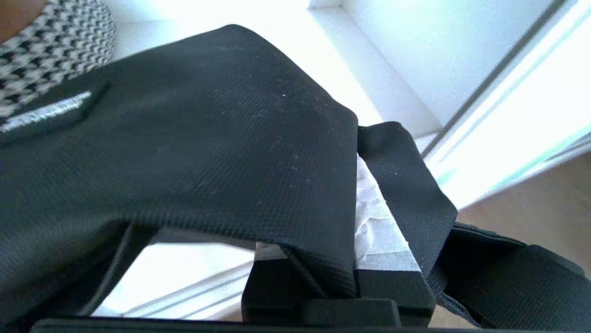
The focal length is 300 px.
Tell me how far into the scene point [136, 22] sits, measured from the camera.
68.6 cm

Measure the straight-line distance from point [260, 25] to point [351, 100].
32.2 cm

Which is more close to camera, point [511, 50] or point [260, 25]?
point [511, 50]

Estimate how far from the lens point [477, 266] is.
14.7 cm

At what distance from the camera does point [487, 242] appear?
15.0 cm

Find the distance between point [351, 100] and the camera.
72.6 cm

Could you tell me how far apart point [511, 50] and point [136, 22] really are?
76.0 cm

